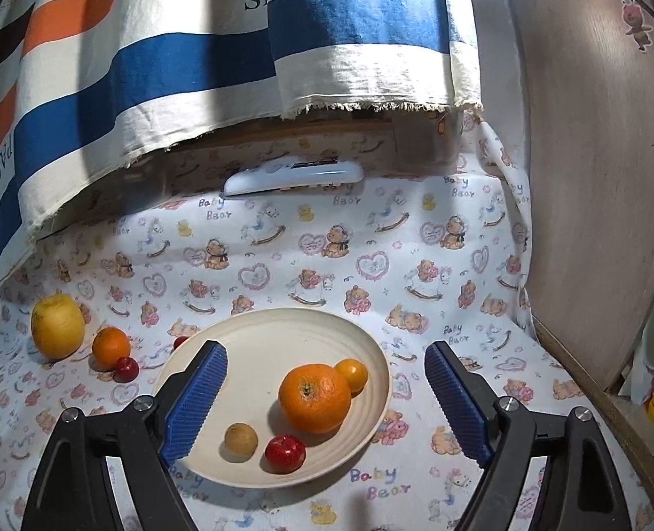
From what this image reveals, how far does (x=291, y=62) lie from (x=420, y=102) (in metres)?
0.110

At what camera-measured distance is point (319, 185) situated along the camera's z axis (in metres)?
0.272

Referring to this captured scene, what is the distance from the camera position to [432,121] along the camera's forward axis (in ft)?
0.868

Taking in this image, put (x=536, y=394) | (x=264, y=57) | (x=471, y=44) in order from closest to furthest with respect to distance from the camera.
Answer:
(x=471, y=44)
(x=536, y=394)
(x=264, y=57)

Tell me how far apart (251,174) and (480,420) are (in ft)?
0.907

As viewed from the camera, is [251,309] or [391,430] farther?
[251,309]

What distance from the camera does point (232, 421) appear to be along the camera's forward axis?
192mm

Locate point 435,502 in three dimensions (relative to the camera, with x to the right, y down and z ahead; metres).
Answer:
(0.068, 0.149, 0.127)

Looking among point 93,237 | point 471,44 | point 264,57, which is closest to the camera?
point 471,44

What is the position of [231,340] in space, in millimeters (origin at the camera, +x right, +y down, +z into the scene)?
(-98, 77, 275)

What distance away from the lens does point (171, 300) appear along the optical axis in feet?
1.050

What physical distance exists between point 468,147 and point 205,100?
0.326 m

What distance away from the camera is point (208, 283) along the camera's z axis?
0.315 meters

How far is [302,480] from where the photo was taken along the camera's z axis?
0.422 ft

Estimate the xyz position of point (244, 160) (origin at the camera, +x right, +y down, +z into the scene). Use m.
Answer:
(-0.115, -0.146, 0.372)

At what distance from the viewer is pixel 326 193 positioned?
282 millimetres

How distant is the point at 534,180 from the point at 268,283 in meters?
0.334

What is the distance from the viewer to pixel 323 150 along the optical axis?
377 millimetres

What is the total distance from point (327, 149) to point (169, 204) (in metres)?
0.221

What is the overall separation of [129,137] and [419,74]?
9.93 inches

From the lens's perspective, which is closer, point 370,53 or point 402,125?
point 370,53

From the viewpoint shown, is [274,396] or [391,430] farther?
[274,396]

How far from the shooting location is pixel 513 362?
240 mm
